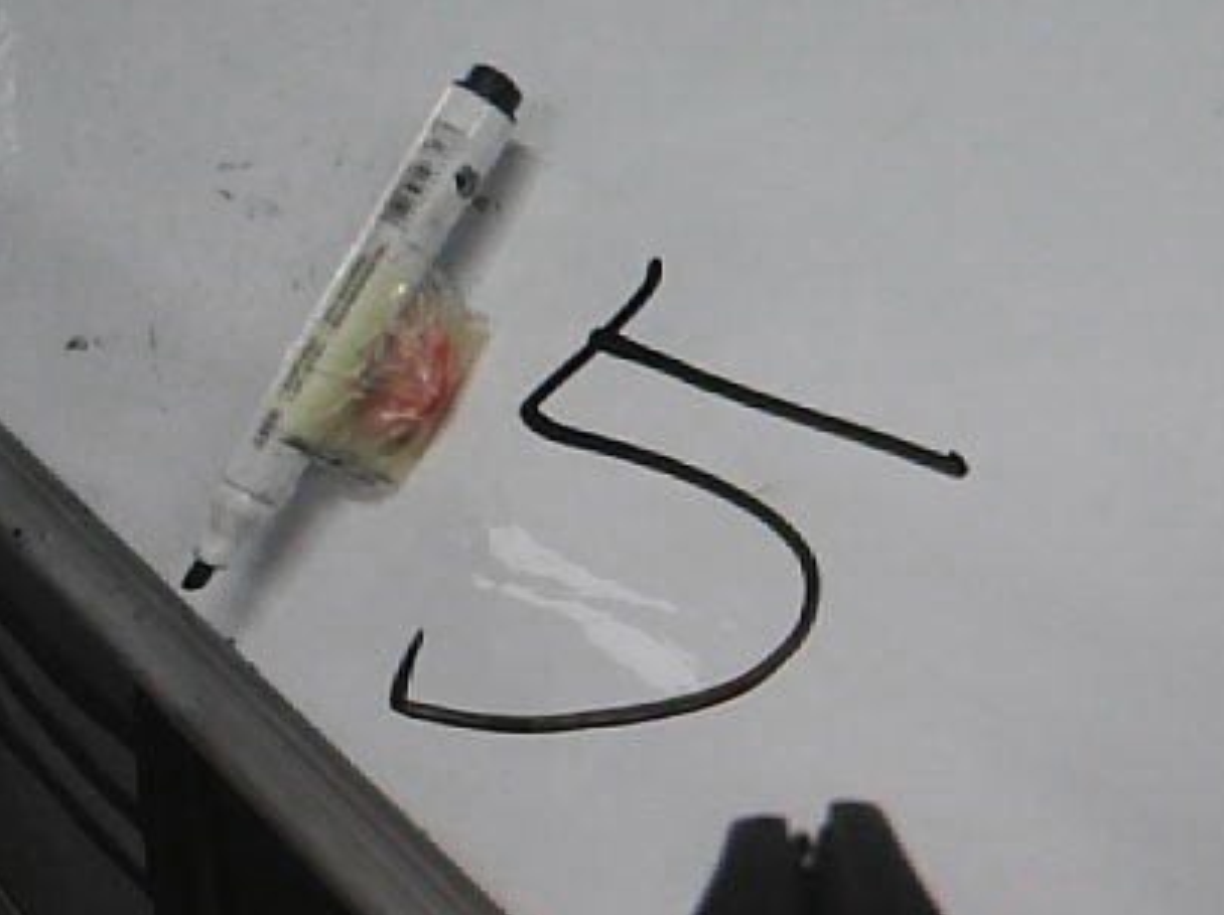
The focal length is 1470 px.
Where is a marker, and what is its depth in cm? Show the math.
Position in the image: (463, 137)
Endpoints: (190, 591), (502, 74)
Span in the image = √((502 - 190)² + (591 - 74)²) = 604 px
Real span ≈ 13.9 cm
Depth = focal length · real span / span in the image = 1470 · 13.9 / 604 = 33.8 cm
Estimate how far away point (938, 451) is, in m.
0.291
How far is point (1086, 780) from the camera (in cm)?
26.4
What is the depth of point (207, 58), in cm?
41.0
